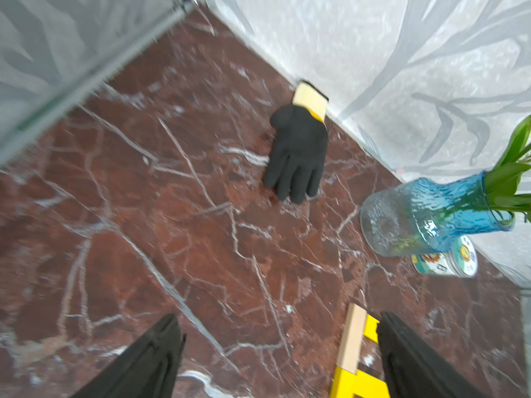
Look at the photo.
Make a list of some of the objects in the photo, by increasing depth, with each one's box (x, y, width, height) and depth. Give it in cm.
yellow wooden block: [336, 303, 31, 71], 34.8 cm
blue glass vase: [360, 172, 154, 85], 34.8 cm
black work glove: [264, 105, 64, 99], 38.1 cm
tin can: [412, 236, 66, 42], 42.1 cm

